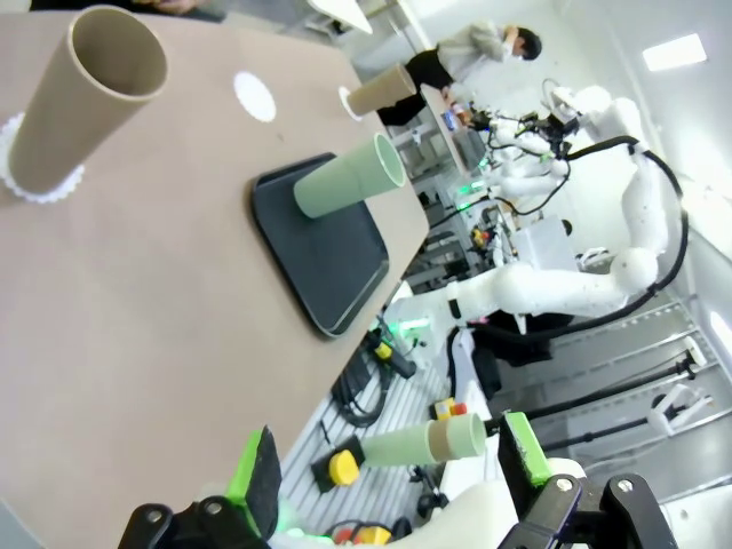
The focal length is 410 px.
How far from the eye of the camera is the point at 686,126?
288.0 cm

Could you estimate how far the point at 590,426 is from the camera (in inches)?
125.56

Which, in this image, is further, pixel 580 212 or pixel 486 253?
pixel 580 212

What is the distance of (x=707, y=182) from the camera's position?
2.85 meters

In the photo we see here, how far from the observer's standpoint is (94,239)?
325mm

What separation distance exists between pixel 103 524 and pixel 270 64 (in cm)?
75.5

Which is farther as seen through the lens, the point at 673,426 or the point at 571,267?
the point at 571,267

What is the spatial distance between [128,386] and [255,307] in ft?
0.66

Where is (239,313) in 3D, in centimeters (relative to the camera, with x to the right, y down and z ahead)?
(-14.7, 3.8, 46.6)

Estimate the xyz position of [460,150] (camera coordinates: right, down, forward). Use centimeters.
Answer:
(54.8, -76.8, 233.0)

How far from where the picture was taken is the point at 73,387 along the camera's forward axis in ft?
0.89

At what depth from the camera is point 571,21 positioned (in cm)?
389.9

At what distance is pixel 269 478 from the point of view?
0.12 m

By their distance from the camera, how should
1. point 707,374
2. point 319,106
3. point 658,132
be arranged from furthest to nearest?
point 658,132 > point 707,374 > point 319,106

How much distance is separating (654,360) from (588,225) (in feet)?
7.30

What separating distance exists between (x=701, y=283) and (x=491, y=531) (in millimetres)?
4610

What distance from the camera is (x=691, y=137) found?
287.8 centimetres
